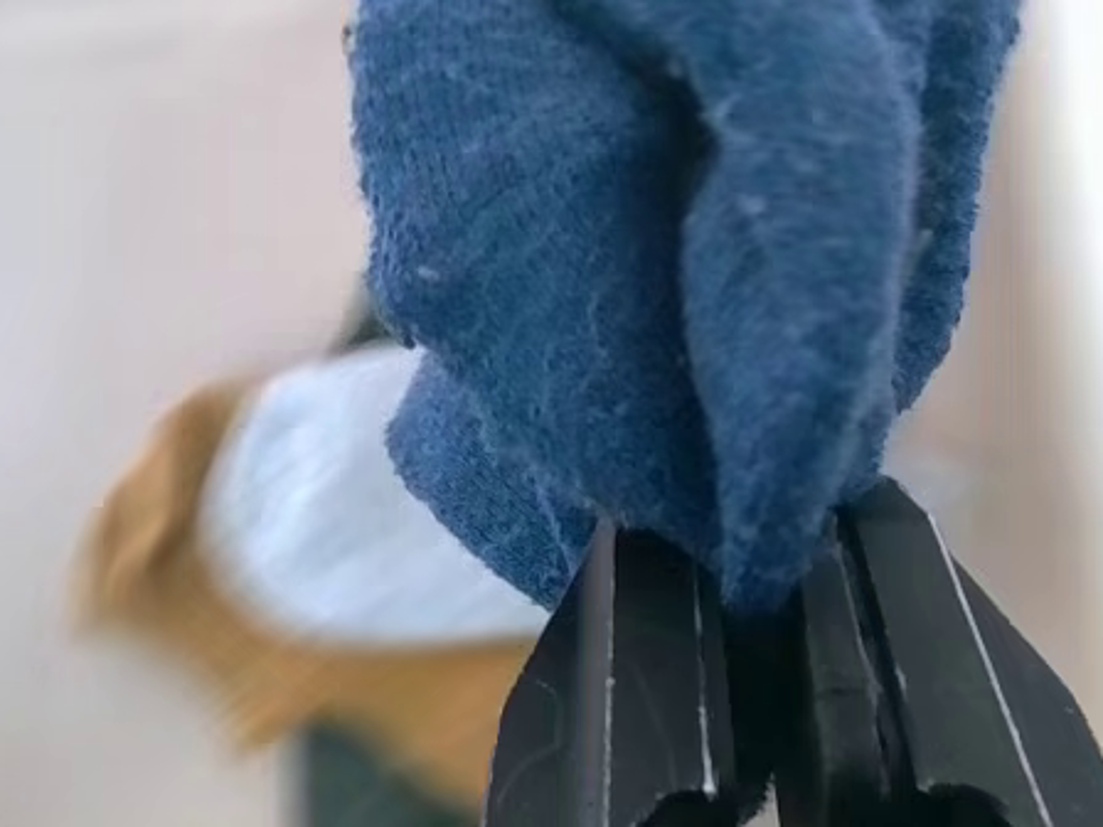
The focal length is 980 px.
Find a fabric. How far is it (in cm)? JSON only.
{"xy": [771, 107], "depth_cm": 6.5}
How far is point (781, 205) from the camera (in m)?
0.06
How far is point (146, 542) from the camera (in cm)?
28.0
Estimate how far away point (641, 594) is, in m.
0.07
